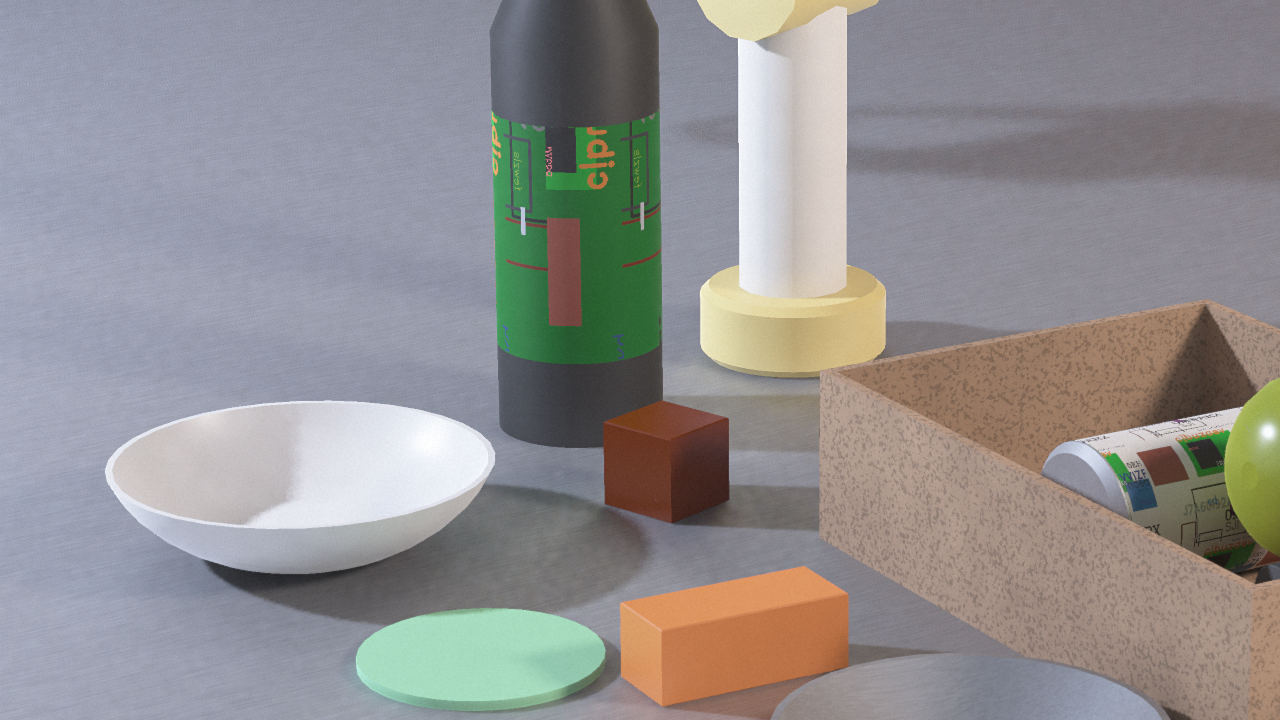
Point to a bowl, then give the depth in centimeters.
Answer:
[301,482], 177.3 centimeters

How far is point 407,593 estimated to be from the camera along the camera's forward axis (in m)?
1.67

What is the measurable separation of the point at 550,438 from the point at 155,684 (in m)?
0.32

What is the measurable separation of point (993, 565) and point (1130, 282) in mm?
502

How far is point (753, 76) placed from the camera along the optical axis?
1.91 meters

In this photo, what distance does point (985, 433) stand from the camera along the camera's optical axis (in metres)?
1.75

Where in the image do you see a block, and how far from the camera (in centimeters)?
[666,461], 173.4 centimeters

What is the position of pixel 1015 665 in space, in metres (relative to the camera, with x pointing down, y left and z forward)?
(0.115, -0.142, 1.529)

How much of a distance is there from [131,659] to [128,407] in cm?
32.0

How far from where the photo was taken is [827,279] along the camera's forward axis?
194.0cm

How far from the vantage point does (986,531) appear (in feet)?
5.26

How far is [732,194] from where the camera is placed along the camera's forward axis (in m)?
2.25

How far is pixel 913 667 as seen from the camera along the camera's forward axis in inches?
60.23

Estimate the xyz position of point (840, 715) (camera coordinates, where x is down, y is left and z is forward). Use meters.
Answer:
(0.132, -0.074, 1.503)

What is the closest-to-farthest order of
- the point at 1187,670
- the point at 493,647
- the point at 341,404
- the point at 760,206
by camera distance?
1. the point at 1187,670
2. the point at 493,647
3. the point at 341,404
4. the point at 760,206

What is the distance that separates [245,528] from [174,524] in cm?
3.4

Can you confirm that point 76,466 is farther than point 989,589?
Yes

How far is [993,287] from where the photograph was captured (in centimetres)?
207.2

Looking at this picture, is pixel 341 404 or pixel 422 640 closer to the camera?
pixel 422 640
